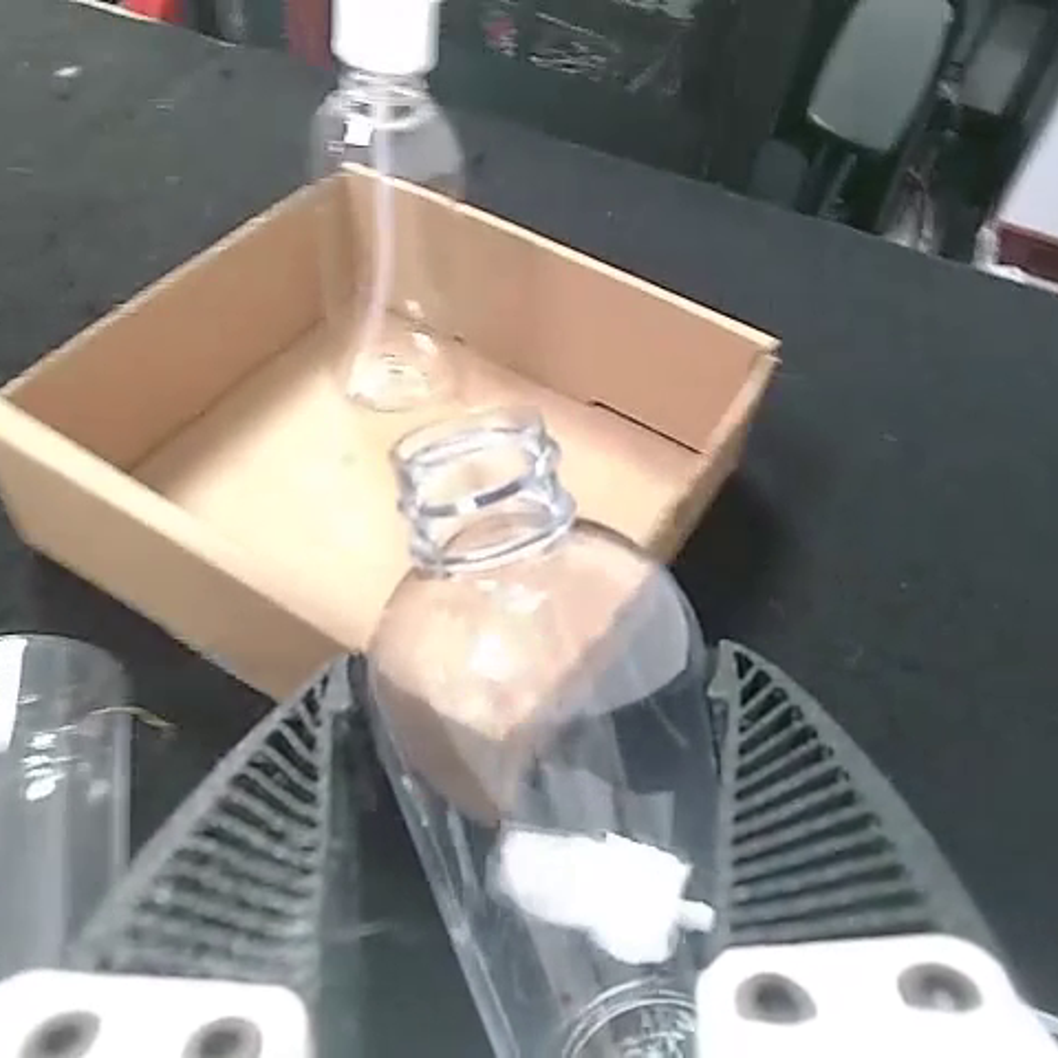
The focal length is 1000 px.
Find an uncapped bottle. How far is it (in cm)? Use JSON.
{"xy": [472, 497], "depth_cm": 11.0}
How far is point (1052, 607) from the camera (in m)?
0.306
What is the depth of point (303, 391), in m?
0.319
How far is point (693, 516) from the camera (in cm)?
29.5
